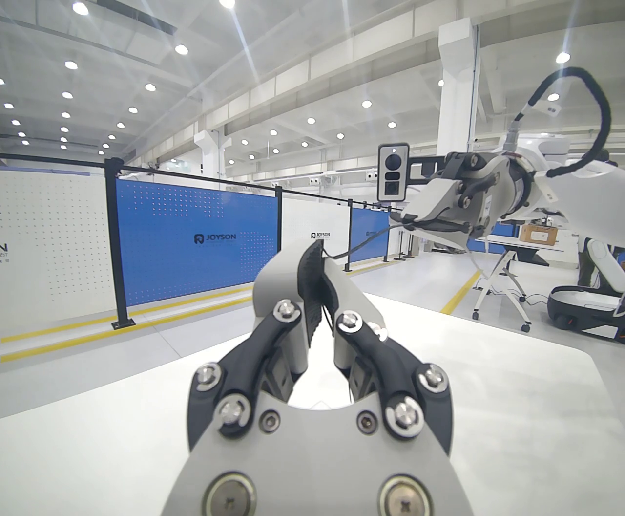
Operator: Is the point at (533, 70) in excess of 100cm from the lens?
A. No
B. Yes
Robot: B
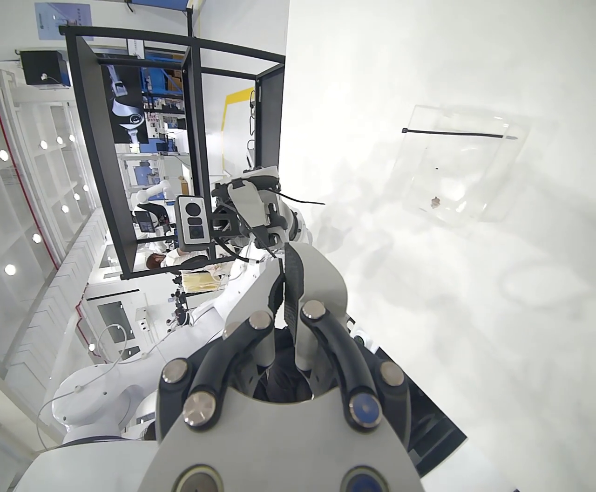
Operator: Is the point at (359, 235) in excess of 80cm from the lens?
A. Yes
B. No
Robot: B
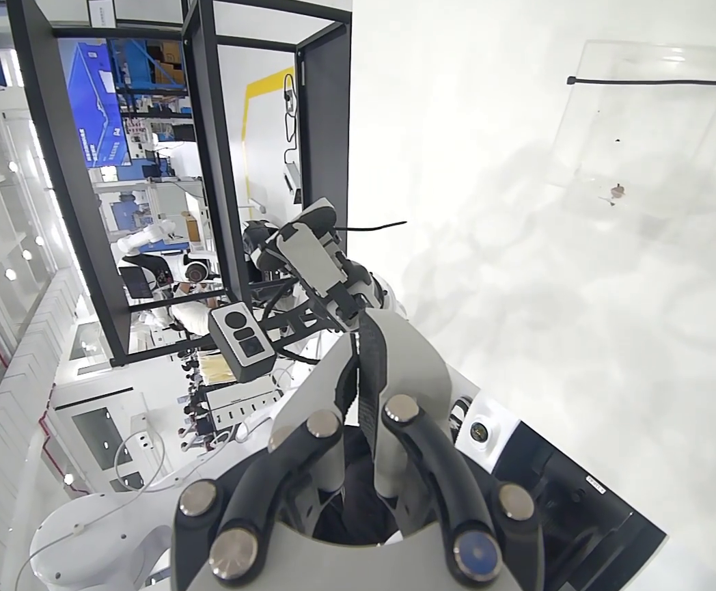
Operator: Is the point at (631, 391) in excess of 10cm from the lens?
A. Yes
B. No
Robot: A
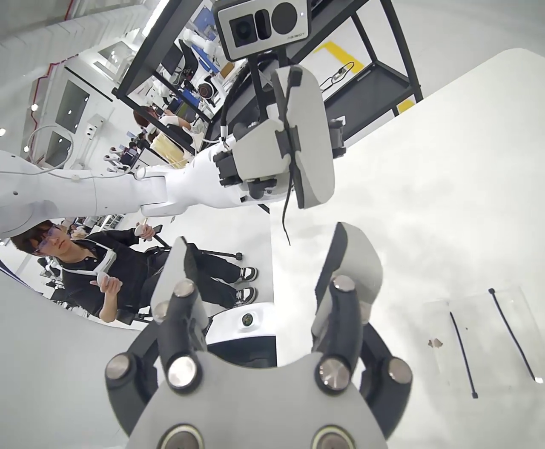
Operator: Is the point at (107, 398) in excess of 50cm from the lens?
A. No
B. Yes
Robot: A
